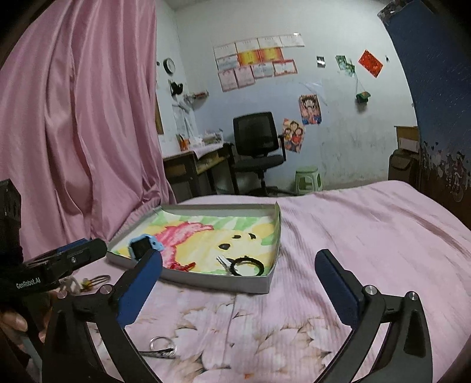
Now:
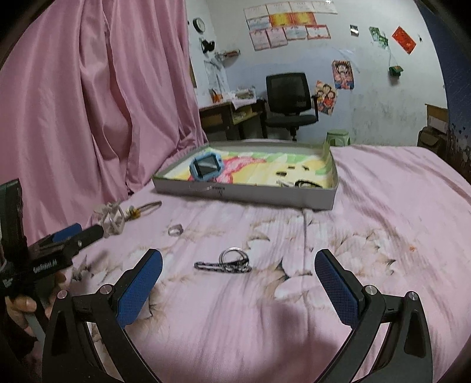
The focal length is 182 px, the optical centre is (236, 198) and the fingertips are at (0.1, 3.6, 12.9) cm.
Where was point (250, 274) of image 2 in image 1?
[174, 361]
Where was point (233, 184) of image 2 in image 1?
[168, 268]
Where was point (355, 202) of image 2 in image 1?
[297, 280]
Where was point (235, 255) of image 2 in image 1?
[163, 343]
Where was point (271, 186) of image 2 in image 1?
[202, 273]
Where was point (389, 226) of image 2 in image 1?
[329, 313]
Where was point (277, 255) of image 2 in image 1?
[199, 348]
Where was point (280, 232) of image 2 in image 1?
[206, 322]
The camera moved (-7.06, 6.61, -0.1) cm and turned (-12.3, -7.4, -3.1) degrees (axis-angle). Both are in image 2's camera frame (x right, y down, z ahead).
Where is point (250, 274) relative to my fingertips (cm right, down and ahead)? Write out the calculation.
Match in image 1: (174, 361)
Lens distortion: too large to triangulate
Estimated depth ~ 16.7 cm
Right of the camera ~ 1.3 cm
Down from the camera ~ 7.4 cm
From the fingertips = (right, down, depth) - fingertips = (1.3, 7.4, 16.7) - (0.1, 3.6, 12.9) = (1.2, 3.8, 3.8) cm
Between the fingers? no
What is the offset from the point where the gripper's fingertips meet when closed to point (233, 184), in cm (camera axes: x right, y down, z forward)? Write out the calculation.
Match in image 1: (168, 268)
Lens distortion: too large to triangulate
Estimated depth ~ 27.2 cm
Right of the camera = (x - centre x) * depth / focal length = (233 - 236) * 27.2 / 182 = -0.4 cm
Down from the camera = (y - centre y) * depth / focal length = (184 - 198) * 27.2 / 182 = -2.1 cm
From the fingertips = (right, down, depth) - fingertips = (-0.4, -2.1, 27.2) - (0.1, 3.6, 12.9) = (-0.5, -5.7, 14.3) cm
Between the fingers? no
